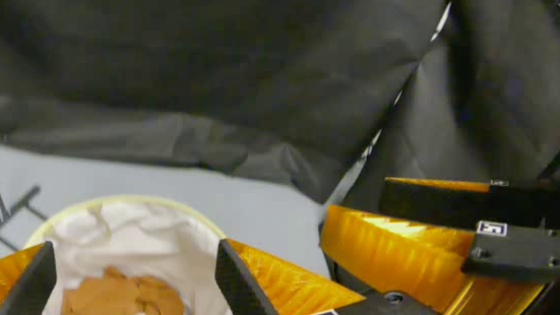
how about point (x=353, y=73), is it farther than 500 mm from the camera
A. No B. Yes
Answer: B.
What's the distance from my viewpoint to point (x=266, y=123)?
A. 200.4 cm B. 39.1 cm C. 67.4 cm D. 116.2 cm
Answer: D.
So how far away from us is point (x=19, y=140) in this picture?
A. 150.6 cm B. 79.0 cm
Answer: B.
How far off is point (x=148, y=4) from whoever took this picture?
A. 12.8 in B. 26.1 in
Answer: B.
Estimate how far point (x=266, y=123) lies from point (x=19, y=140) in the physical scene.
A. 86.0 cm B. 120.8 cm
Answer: A.
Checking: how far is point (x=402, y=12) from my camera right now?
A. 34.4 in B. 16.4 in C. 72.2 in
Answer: A.
